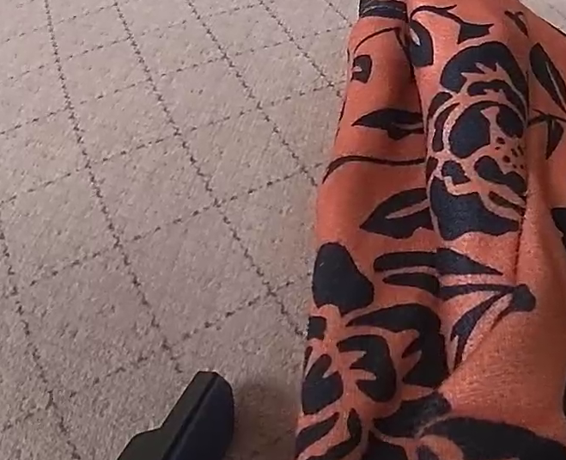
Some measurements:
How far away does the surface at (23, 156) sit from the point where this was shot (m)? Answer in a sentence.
The range from the camera to the surface at (23, 156) is 0.167 m.
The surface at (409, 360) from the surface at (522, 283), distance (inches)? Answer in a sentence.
A string stretched from the surface at (409, 360) to the surface at (522, 283) would measure 1.1 in.
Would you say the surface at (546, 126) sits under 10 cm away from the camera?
No.
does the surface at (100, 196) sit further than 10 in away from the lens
No.
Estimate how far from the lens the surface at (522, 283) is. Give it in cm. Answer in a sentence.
The surface at (522, 283) is at a depth of 9.7 cm.
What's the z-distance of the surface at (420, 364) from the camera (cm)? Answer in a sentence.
The distance between the lens and the surface at (420, 364) is 10.0 cm.
